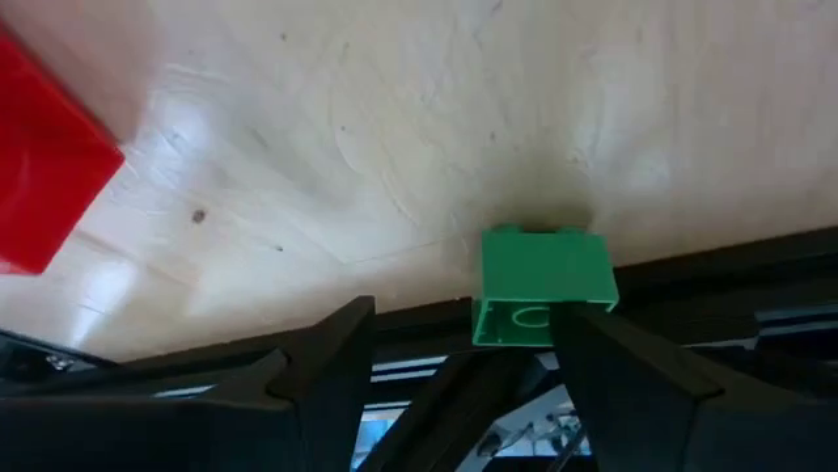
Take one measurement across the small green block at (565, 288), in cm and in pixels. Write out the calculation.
Actual size ≈ 3.3 cm
Endpoints: (481, 285), (618, 290)
Apparent size = √((618 - 481)² + (290 - 285)²) = 137 px
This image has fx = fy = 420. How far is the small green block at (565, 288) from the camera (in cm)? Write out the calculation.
Depth = focal length × actual size / apparent size = 420 × 3.3 / 137 = 10.1 cm
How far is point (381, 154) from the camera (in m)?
0.098
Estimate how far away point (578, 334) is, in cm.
8.9
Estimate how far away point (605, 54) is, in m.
0.076
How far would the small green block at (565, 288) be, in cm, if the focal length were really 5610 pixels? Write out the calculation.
Depth = focal length × actual size / apparent size = 5610 × 3.3 / 137 = 135.1 cm
